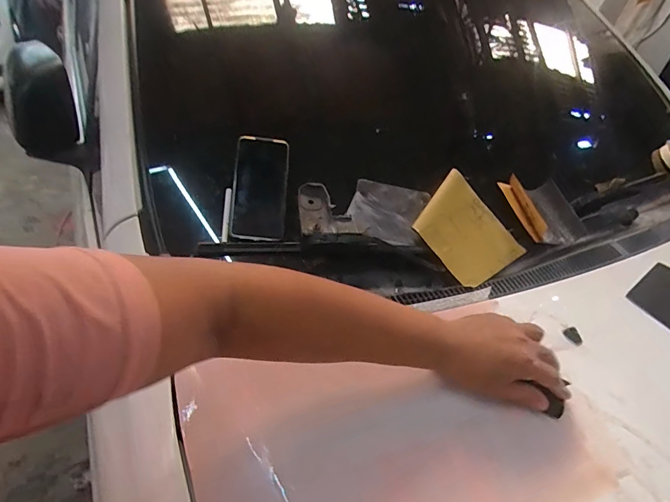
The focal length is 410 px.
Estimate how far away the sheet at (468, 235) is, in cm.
64.1
